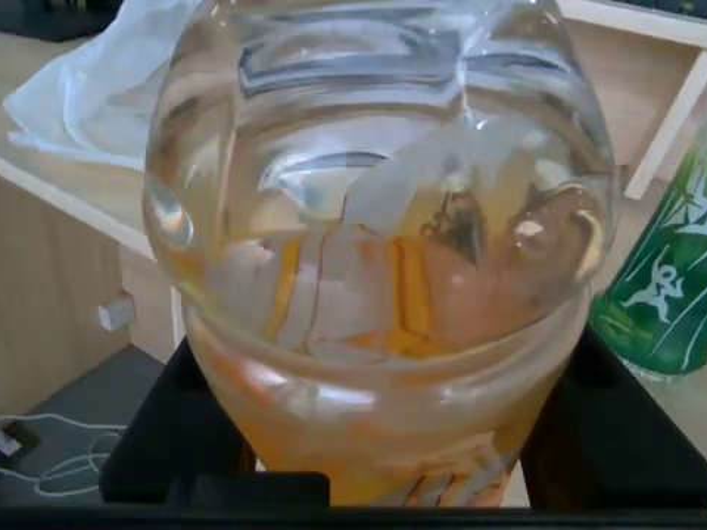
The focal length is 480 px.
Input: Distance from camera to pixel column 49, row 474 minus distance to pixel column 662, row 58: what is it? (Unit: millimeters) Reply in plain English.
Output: Relative to pixel column 662, row 58, pixel column 49, row 474 is further back by 614 millimetres.
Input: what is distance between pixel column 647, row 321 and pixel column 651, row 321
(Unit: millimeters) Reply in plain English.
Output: The vector from pixel column 647, row 321 to pixel column 651, row 321 has a length of 2 millimetres.
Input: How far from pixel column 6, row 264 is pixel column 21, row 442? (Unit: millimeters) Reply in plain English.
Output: The real-world distance between pixel column 21, row 442 and pixel column 6, row 264 is approximately 470 millimetres.
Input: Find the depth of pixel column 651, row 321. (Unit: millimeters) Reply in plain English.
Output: The camera sees pixel column 651, row 321 at a depth of 274 millimetres.
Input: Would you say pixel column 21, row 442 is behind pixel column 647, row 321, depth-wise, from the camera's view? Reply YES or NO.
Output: YES
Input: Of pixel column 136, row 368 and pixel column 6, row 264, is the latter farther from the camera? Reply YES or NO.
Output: NO
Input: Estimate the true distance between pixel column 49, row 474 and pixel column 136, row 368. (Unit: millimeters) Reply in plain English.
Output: The distance separating pixel column 49, row 474 and pixel column 136, row 368 is roughly 333 millimetres.
